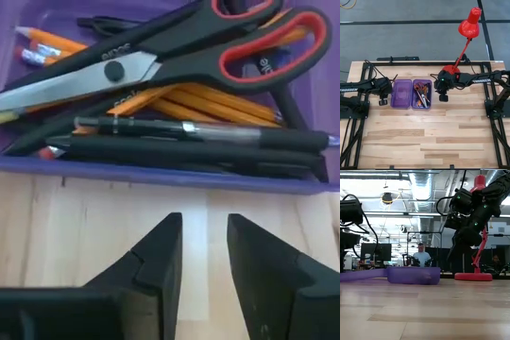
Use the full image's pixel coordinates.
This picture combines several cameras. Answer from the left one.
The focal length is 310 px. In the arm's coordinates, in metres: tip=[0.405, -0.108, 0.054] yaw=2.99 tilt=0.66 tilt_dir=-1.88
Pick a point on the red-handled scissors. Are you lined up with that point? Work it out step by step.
Red-handled scissors: pixel (156, 52)
Spot straight below the gripper: (182, 239)
Gap right in the picture ≈ -0.019 m
Gap up in the picture ≈ 0.092 m
Picture right, in the arm's axes = (cos(yaw), sin(yaw)) = (cos(2.99), sin(2.99)) = (-0.989, 0.151)
Picture up, in the arm's axes = (-sin(yaw), cos(yaw)) = (-0.151, -0.989)
Move = gap right * picture right + gap up * picture up = -0.019 * (-0.989, 0.151) + 0.092 * (-0.151, -0.989) = (0.005, -0.094) m
Target = tip + move = (0.405, -0.108) + (0.005, -0.094) = (0.410, -0.202) m
Length of the move = sqrt(0.005^2 + (-0.094)^2) = 0.094 m
Lined up (within 0.02 m)? 0.094 >= 0.02, so no
